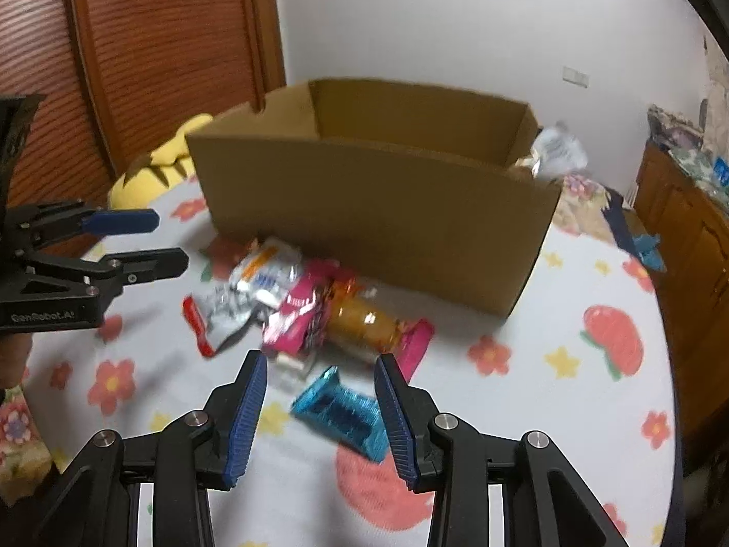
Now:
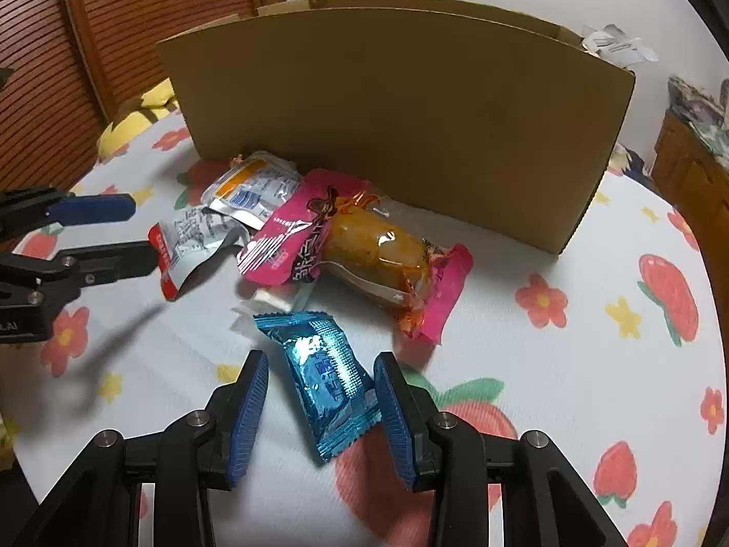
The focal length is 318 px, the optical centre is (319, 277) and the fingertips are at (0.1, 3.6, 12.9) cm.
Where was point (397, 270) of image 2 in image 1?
[377, 341]
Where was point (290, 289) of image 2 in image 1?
[303, 354]
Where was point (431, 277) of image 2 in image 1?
[401, 343]
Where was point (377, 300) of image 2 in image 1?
[363, 360]
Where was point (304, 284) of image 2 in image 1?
[312, 350]
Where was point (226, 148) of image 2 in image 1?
[243, 232]
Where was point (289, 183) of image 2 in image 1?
[297, 268]
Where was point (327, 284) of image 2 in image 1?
[329, 350]
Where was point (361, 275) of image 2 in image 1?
[352, 344]
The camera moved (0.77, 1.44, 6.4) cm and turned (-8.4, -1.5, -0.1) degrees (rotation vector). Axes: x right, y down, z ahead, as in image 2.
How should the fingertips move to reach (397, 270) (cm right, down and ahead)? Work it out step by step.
Match in image 1: (377, 341)
Lens distortion: too large to triangulate
Depth: about 12.9 cm
Right of the camera = (x - centre x) * depth / focal length = (397 - 319) * 12.9 / 318 = 3.2 cm
Down from the camera = (y - centre y) * depth / focal length = (270 - 277) * 12.9 / 318 = -0.3 cm
Offset = (right, down, depth) - fingertips = (3.2, -0.3, 12.9) - (0.1, 3.6, 12.9) = (3.1, -3.9, 0.0) cm
Is that point where the fingertips would close? no
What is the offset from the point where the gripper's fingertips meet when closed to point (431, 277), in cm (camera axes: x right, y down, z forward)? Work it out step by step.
Match in image 1: (401, 343)
Lens distortion: small
Corrected for the turn = (401, 343) rotated by (8.4, 1.5, 0.1) degrees = (408, 296)
Shift in x = 408 - 431 = -23 px
Pixels from centre = 408 - 319 = 89 px
Depth = (focal length * move right - pixels from centre * move ahead) / shift = (318 * 0.77 - 89 * 6.4) / (-23) = (244.86 - 569.6) / (-23) = -324.74 / (-23) = 14.1 cm
Right of the camera: about 5.2 cm
Down from the camera: about 0.0 cm
Offset = (right, down, depth) - fingertips = (5.2, 0.0, 14.1) - (0.1, 3.6, 12.9) = (5.1, -3.6, 1.2) cm
Is that point where the fingertips would close? no
